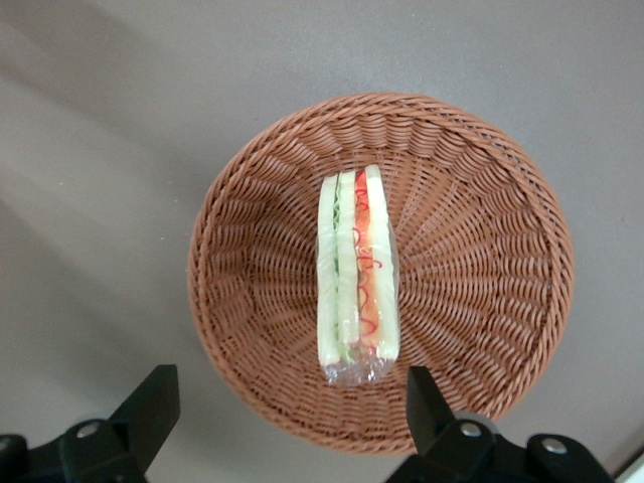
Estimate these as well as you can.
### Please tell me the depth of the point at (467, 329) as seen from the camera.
34.4 cm or so.

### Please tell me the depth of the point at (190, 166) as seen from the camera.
34.5 cm or so.

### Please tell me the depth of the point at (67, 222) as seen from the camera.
36.6 cm or so.

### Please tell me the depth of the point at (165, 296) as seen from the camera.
37.5 cm or so.

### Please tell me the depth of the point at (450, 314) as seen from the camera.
34.3 cm or so.

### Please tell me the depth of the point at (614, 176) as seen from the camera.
32.2 cm or so.

